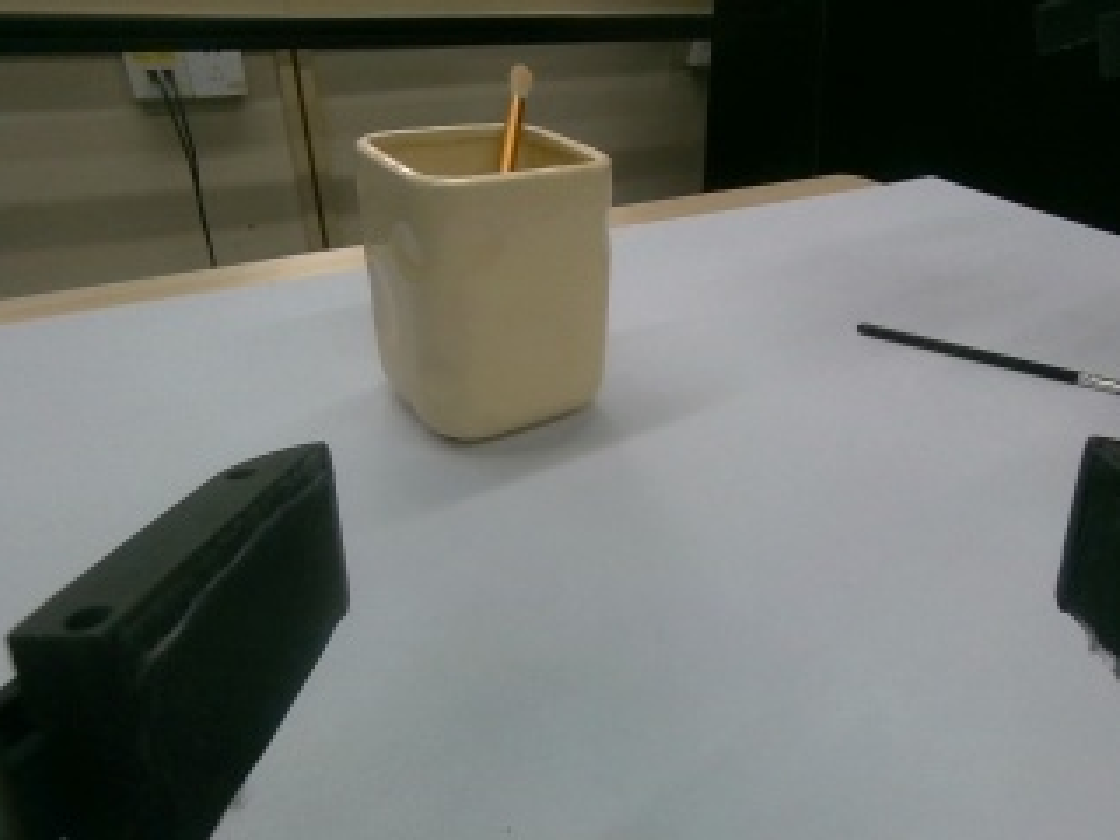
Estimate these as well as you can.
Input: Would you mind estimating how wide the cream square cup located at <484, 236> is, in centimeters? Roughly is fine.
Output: 9
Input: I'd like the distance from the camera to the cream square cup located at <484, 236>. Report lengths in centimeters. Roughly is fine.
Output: 26
